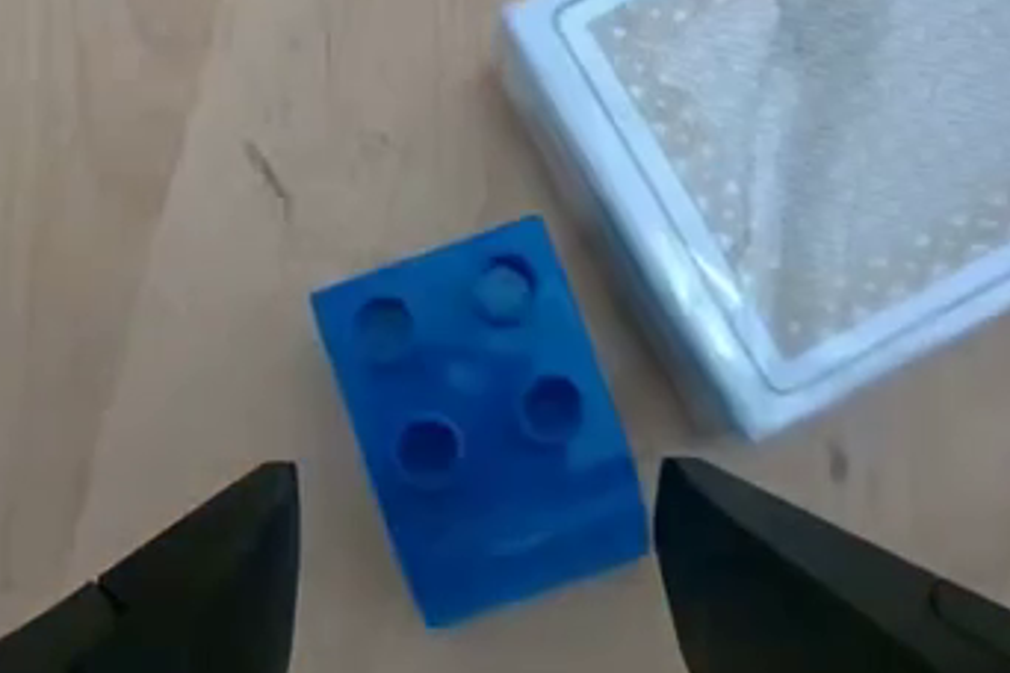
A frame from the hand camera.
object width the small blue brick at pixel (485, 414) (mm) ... 31
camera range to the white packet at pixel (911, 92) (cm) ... 12
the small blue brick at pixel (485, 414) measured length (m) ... 0.05
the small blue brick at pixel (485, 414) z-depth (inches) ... 5
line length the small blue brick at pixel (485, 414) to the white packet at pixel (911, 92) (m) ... 0.07
